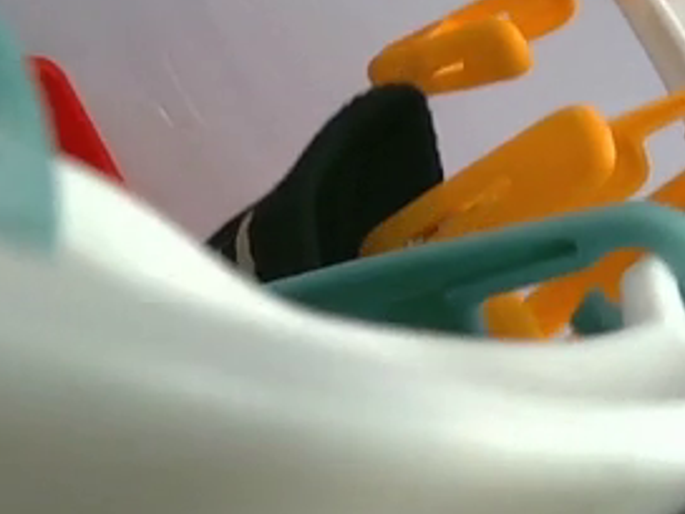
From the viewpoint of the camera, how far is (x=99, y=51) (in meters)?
0.80

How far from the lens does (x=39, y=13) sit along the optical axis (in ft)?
2.67

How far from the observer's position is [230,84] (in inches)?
30.17

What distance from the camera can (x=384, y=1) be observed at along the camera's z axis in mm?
714

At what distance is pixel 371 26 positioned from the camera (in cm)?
72.0

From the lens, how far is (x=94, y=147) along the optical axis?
75.7 cm

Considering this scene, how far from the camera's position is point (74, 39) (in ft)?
2.65
